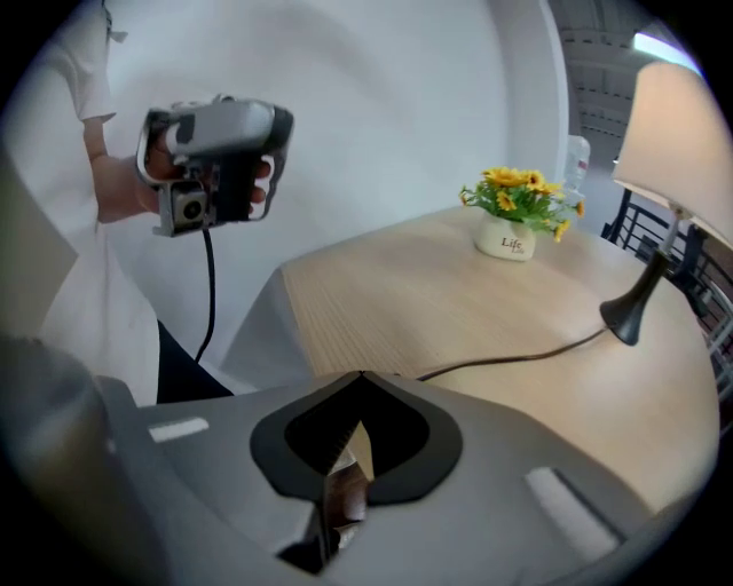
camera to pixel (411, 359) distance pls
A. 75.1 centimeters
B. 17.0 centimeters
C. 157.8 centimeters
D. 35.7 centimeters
B

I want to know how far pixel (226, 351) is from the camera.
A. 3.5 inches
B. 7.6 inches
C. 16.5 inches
C

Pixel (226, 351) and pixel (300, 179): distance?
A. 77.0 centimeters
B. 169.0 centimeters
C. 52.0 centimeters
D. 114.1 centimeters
C

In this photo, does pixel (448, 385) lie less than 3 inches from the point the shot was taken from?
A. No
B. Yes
A

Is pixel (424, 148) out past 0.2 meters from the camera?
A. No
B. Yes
B

